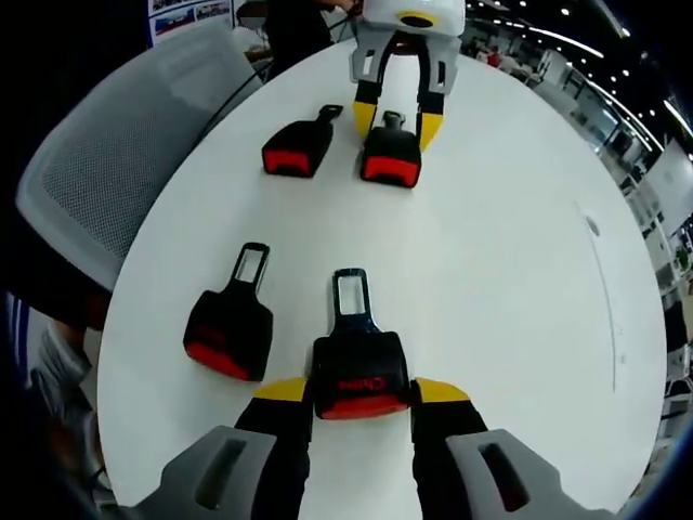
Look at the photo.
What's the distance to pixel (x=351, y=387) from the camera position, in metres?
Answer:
0.103 m
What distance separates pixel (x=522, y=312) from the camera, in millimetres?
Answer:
153 mm
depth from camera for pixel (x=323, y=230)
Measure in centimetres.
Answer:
17.4 cm
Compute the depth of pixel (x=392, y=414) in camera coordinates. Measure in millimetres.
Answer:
121 mm
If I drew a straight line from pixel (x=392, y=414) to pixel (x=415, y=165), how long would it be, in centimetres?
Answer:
18.6 cm
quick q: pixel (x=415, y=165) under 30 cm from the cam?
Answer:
yes
